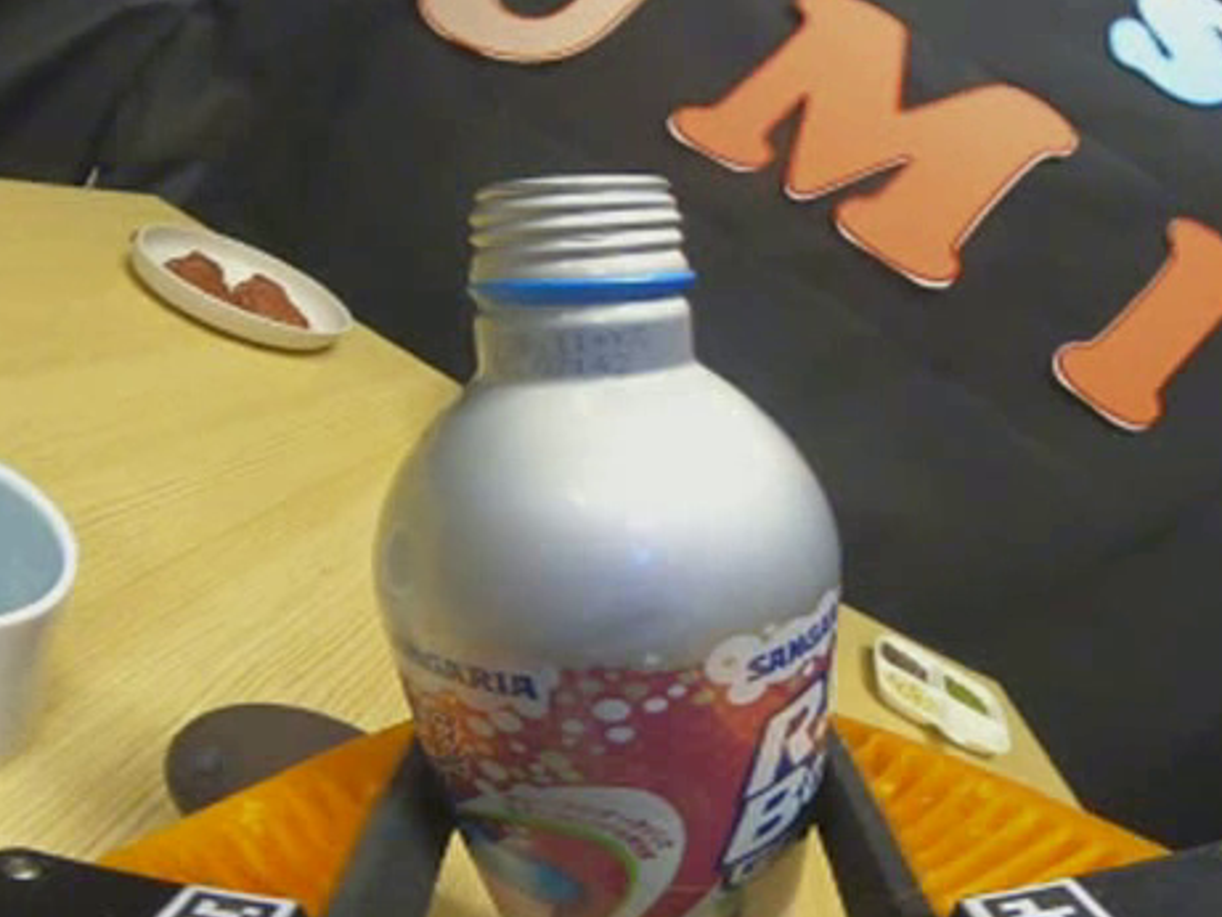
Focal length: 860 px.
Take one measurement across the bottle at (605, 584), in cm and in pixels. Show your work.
Physical size: about 6.1 cm
Edge pixels: (377, 584), (838, 584)
Size in pixels = 838 - 377 = 461 px
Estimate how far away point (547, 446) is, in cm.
10.3
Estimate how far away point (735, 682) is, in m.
0.102
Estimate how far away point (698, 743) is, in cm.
10.3
